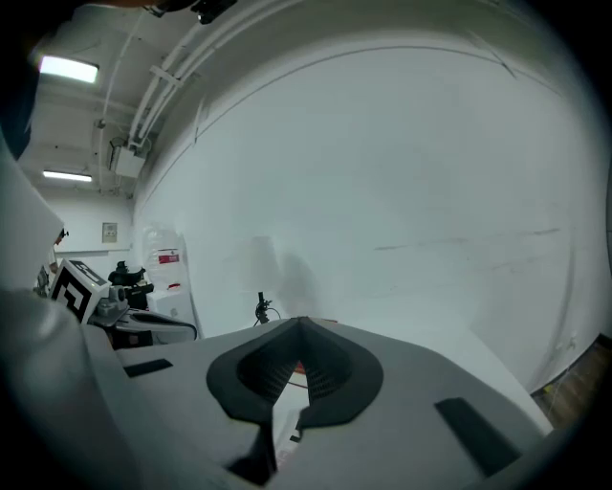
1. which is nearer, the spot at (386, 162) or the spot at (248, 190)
spot at (386, 162)
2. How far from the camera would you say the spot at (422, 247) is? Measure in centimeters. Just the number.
37.2
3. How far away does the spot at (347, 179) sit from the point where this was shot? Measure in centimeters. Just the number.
46.1
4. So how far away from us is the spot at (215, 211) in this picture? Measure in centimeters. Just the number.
73.2
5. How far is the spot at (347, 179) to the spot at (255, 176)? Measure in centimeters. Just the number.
41.2
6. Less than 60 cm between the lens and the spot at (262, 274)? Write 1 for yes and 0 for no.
1
